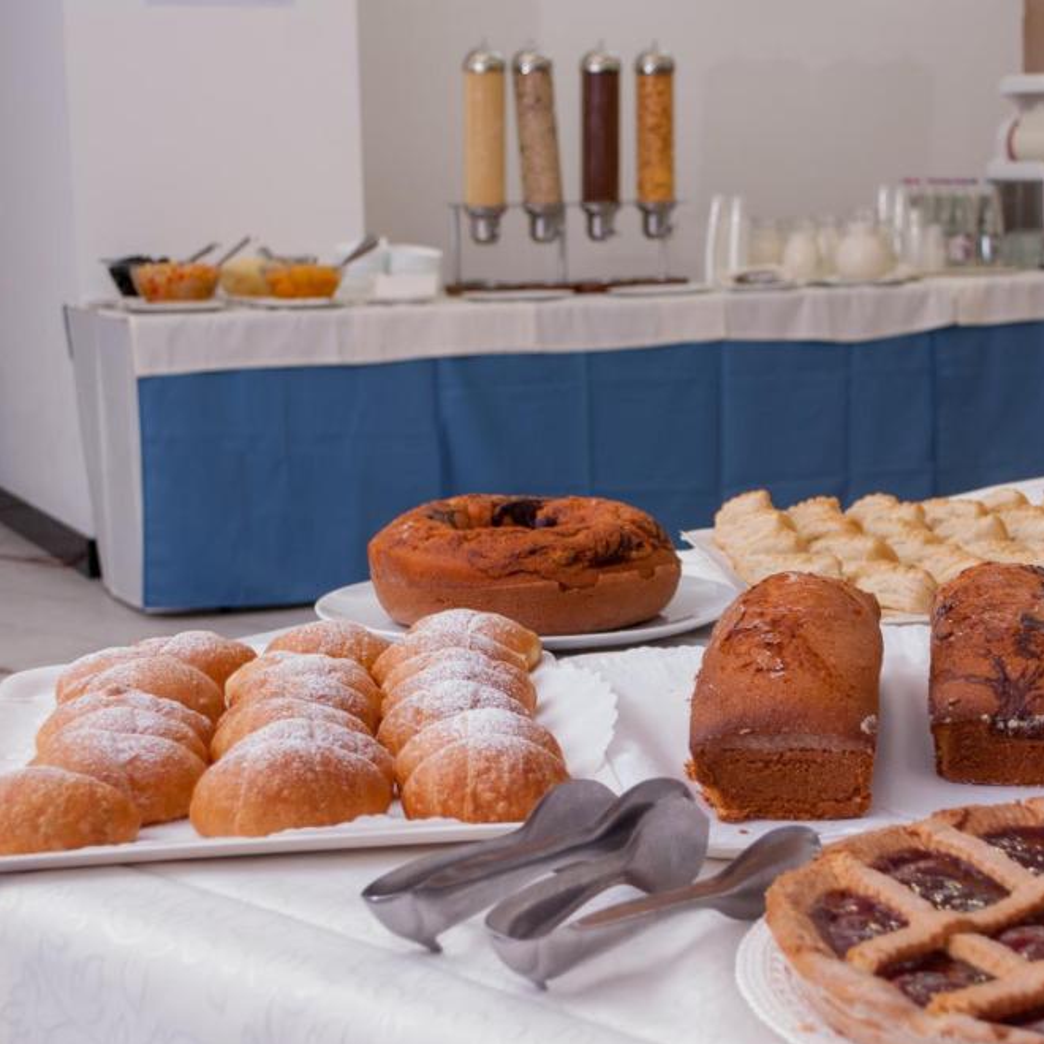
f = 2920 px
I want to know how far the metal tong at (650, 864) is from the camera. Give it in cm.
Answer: 135.1 centimeters.
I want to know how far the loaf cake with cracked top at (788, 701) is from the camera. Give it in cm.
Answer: 150.3 centimeters.
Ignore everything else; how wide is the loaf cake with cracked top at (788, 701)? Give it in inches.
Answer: Something like 3.7 inches.
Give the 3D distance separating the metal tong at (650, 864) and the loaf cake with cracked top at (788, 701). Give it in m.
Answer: About 0.178 meters apart.
